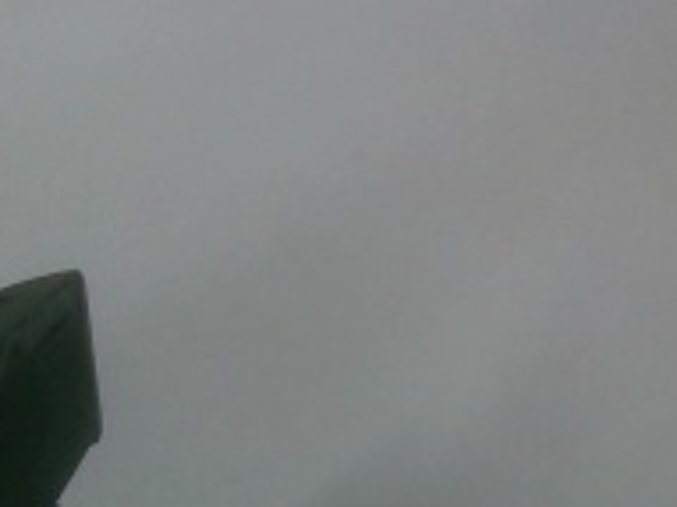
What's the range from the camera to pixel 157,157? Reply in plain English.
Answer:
I'd estimate 207 millimetres.
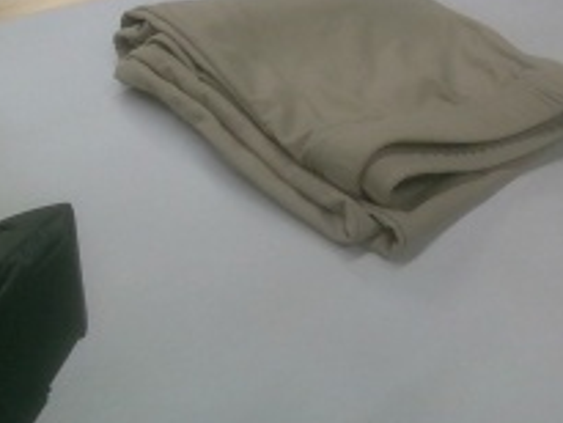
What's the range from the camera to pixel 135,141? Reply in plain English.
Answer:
I'd estimate 277 millimetres.
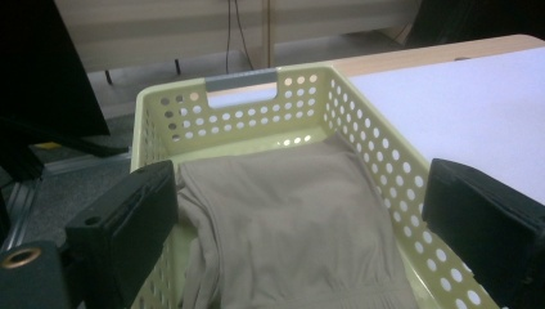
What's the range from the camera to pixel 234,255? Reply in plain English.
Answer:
I'd estimate 199 millimetres.
